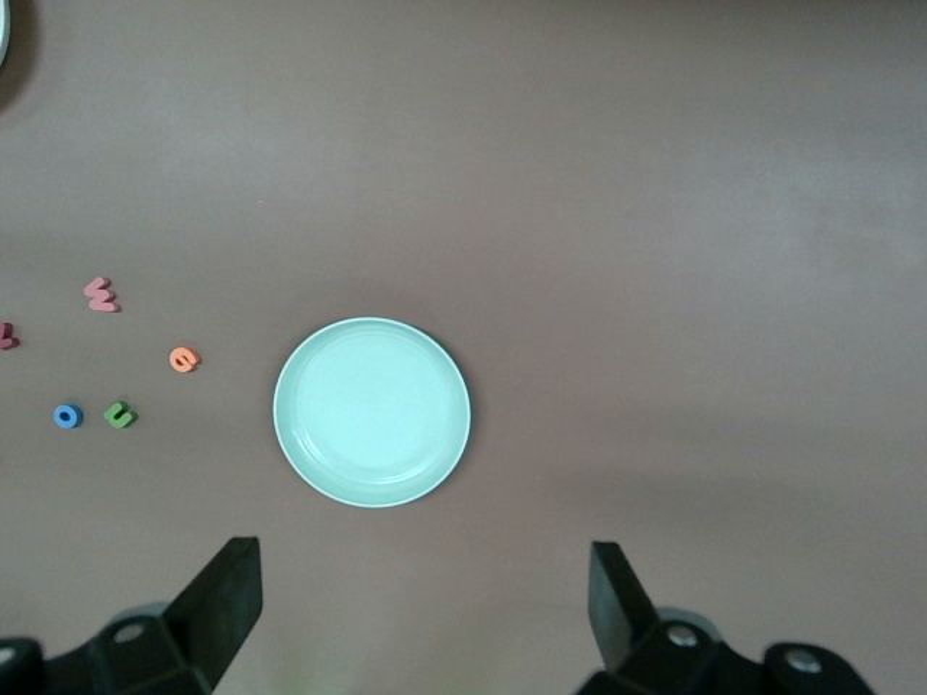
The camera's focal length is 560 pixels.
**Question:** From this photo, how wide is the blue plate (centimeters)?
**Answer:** approx. 19.8 centimetres

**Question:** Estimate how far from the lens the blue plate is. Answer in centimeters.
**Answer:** approx. 58.2 centimetres

